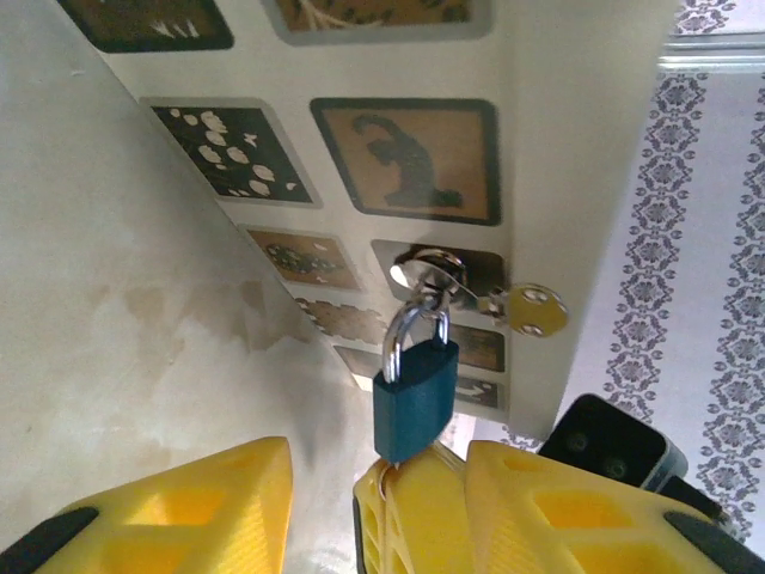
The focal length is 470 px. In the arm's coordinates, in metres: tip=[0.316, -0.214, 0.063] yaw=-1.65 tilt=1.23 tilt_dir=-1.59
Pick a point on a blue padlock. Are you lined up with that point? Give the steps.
Blue padlock: at (415, 383)
Where the gripper would land if it went straight down: (179, 408)
Error right in the picture ≈ 0.019 m
Error up in the picture ≈ 0.008 m
Picture right, in the arm's axes = (cos(yaw), sin(yaw)) = (cos(-1.65), sin(-1.65)) = (-0.079, -0.997)
Picture up, in the arm's axes = (-sin(yaw), cos(yaw)) = (0.997, -0.079)
Move = error right * picture right + error up * picture up = 0.019 * (-0.079, -0.997) + 0.008 * (0.997, -0.079) = (0.006, -0.020) m
Goal = tip + move = (0.316, -0.214) + (0.006, -0.020) = (0.322, -0.234) m
Length of the move = sqrt(0.006^2 + (-0.020)^2) = 0.021 m
Lined up (within 0.02 m)? 0.021 >= 0.02, so no
